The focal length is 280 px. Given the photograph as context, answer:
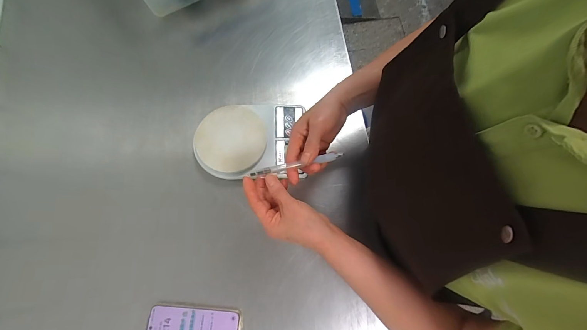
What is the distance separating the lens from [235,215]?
541 mm

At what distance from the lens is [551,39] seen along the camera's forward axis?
18.2 cm

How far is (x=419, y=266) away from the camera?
0.892ft

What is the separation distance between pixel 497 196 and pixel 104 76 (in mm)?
1080

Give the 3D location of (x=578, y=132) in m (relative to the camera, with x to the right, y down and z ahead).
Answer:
(0.165, -0.019, 0.162)

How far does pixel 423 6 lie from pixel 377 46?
1.291ft

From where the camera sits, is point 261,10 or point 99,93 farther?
point 99,93

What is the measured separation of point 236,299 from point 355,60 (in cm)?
137.5

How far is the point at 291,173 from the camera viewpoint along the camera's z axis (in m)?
0.41

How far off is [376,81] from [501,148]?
0.24 metres

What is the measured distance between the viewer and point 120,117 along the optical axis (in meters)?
0.93

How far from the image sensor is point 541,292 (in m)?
0.18

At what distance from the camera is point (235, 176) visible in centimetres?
52.8

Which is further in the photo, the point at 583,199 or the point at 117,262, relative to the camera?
the point at 117,262

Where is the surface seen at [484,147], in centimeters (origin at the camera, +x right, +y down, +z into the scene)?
(14.8, -1.4, 21.6)

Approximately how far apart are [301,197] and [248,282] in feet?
0.60

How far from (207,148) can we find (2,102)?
53.7 centimetres

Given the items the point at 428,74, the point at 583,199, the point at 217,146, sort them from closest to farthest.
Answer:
1. the point at 583,199
2. the point at 428,74
3. the point at 217,146

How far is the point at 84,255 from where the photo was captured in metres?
0.79

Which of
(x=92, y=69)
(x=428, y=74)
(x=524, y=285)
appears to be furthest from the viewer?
(x=92, y=69)

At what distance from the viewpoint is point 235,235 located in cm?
53.5

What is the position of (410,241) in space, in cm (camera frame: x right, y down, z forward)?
(12.3, 8.1, 29.4)

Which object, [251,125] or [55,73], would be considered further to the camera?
[55,73]
